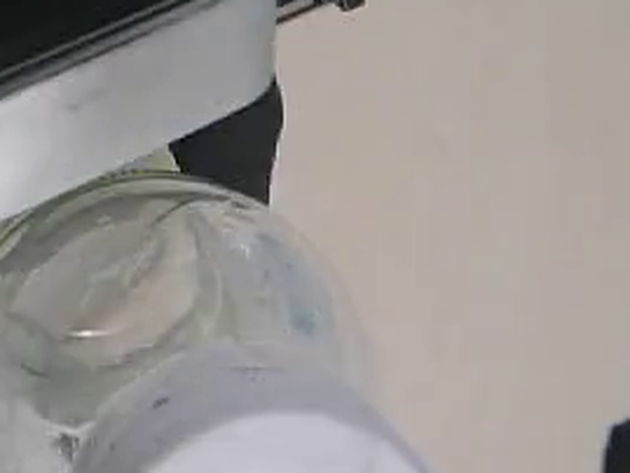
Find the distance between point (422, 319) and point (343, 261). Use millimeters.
Around 38 mm.
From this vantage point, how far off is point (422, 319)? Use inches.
Around 15.9 in.
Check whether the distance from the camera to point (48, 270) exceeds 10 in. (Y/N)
N.
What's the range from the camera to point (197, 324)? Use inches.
Around 6.2 in.
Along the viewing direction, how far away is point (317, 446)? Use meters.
Around 0.117 m.
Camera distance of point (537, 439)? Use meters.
Around 0.427 m.
